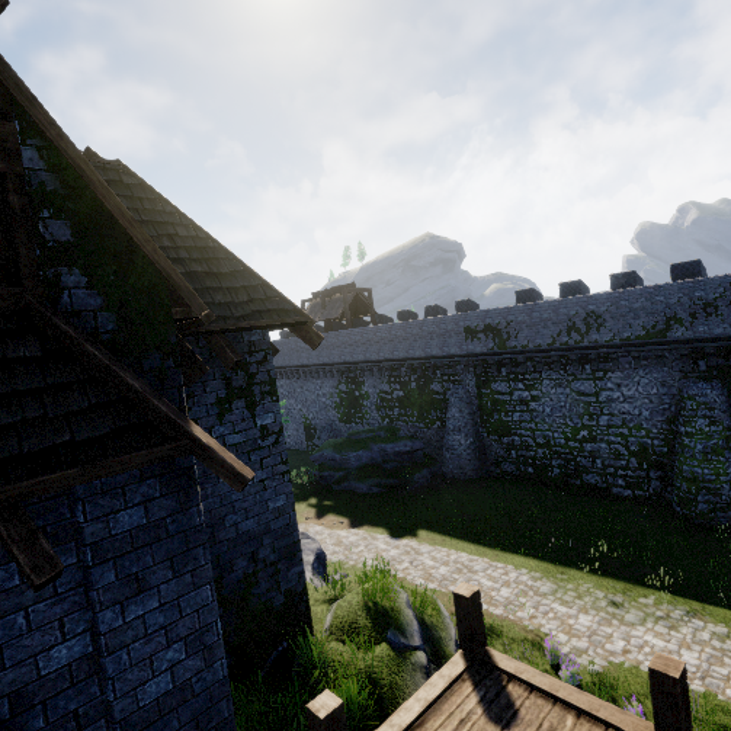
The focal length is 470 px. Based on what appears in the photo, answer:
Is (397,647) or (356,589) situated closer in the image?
(397,647)

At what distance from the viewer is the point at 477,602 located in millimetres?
7848

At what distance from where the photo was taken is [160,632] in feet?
13.7

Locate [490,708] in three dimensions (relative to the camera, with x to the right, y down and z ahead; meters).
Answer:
(1.83, 4.97, 6.81)

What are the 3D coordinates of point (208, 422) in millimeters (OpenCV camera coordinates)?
(-2526, 912, 7664)

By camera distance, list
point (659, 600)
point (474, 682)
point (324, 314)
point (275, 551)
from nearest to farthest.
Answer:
point (474, 682)
point (275, 551)
point (659, 600)
point (324, 314)

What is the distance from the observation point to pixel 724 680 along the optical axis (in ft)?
36.9

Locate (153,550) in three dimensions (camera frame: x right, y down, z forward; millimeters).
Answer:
(-1837, 1603, 4170)

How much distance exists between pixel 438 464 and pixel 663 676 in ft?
82.9

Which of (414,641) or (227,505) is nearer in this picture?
(227,505)

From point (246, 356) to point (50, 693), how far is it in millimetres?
5174

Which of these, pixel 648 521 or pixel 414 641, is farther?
pixel 648 521

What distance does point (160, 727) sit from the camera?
4.17 meters

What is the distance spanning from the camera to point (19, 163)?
3.62 metres

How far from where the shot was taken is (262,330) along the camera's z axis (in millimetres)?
8356

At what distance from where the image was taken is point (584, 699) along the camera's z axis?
659 cm

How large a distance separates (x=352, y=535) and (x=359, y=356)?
16.0 meters

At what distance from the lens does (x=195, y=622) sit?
439 centimetres

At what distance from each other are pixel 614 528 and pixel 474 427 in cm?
1076

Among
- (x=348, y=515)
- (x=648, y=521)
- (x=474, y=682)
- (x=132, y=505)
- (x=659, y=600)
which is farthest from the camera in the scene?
(x=348, y=515)

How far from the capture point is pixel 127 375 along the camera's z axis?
3.66 m

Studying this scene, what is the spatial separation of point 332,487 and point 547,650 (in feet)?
61.8

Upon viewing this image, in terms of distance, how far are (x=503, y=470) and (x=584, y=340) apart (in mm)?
9732
